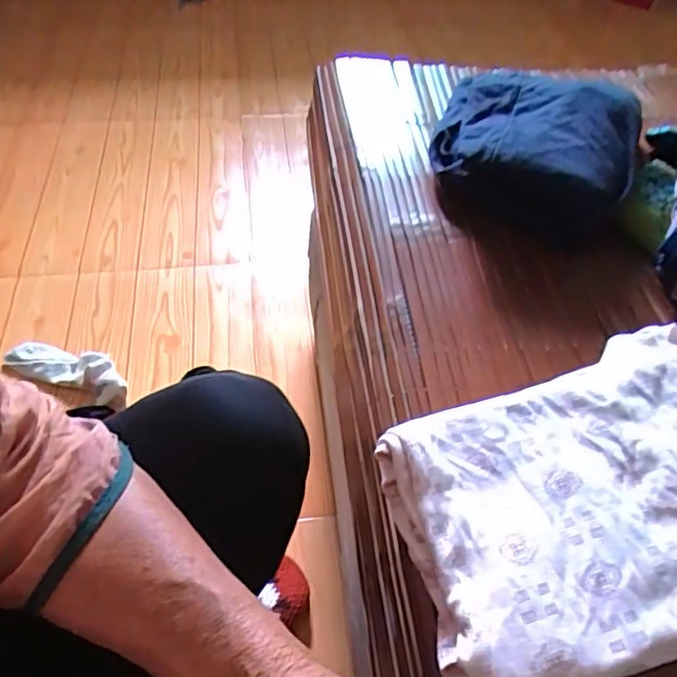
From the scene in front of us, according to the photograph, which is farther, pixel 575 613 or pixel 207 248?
pixel 207 248

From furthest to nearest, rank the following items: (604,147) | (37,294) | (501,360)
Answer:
1. (37,294)
2. (604,147)
3. (501,360)

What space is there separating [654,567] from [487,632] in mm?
110

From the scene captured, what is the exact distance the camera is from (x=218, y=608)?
257 millimetres

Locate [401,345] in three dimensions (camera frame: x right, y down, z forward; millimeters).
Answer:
(49, 5, 453)

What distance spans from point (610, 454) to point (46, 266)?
1039 mm

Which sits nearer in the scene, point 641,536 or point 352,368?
point 641,536

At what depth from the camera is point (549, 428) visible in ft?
1.25

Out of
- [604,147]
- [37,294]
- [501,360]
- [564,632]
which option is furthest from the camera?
[37,294]

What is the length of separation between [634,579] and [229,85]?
1575mm

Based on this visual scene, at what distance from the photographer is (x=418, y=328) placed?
0.47m

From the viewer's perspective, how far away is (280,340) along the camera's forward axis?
993 mm

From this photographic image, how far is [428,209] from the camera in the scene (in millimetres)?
546

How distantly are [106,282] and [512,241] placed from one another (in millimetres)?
787

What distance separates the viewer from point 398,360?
1.464 ft

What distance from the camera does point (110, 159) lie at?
1.32 metres

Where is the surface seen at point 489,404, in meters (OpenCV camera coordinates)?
(0.102, 0.045, 0.390)

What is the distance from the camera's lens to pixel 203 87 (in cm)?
157.6

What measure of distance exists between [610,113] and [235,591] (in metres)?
0.52

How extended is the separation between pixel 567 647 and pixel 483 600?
4.6 cm

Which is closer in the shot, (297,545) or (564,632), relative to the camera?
(564,632)

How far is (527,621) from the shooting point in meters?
0.30

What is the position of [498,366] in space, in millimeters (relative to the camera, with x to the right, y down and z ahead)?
(123, 22, 445)
